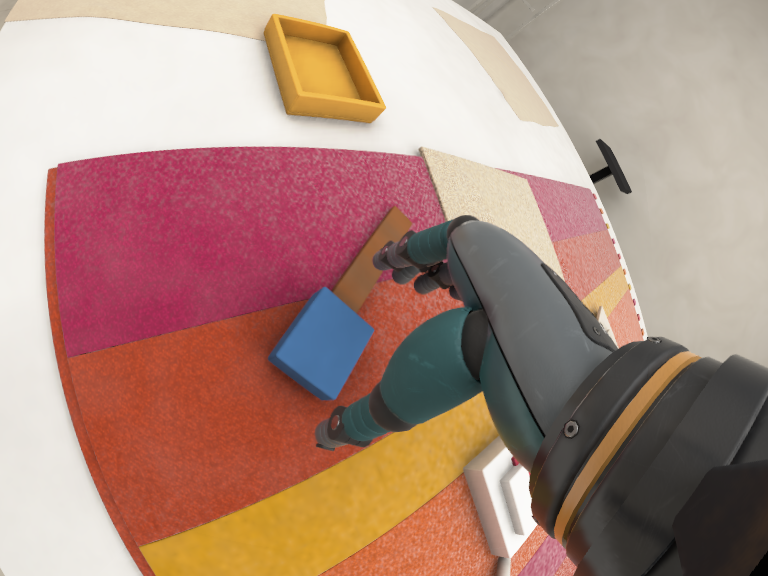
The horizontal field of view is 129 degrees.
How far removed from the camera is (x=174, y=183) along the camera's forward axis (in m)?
0.23

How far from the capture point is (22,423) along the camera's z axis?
11.9 centimetres

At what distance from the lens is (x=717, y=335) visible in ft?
5.32

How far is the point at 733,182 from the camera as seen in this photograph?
4.478 ft

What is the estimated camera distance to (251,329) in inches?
9.19

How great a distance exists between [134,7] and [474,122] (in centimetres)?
59.7

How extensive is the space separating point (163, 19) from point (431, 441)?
558 millimetres

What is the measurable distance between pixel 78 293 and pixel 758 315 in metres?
3.07

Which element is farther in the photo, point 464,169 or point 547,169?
point 547,169

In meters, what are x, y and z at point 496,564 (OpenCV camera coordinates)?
(0.131, 0.322, 0.292)

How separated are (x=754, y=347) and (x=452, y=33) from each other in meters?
2.78

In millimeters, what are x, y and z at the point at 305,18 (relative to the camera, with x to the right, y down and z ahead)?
(-121, -415, 403)

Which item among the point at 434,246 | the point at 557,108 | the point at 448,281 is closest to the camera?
the point at 434,246

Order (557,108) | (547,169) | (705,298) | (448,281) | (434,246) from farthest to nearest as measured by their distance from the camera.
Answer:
(557,108) > (705,298) > (547,169) > (448,281) > (434,246)

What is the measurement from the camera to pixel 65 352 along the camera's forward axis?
0.492 feet

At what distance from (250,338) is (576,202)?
0.88 meters

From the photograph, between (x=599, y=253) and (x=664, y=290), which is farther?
(x=664, y=290)

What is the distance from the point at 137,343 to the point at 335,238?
18.7 centimetres

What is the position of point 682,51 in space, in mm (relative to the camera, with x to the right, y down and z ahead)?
(2143, -1698, 1344)

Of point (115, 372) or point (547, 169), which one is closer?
point (115, 372)

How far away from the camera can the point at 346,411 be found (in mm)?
141

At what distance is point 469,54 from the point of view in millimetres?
757

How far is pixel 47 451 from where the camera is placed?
4.94 inches
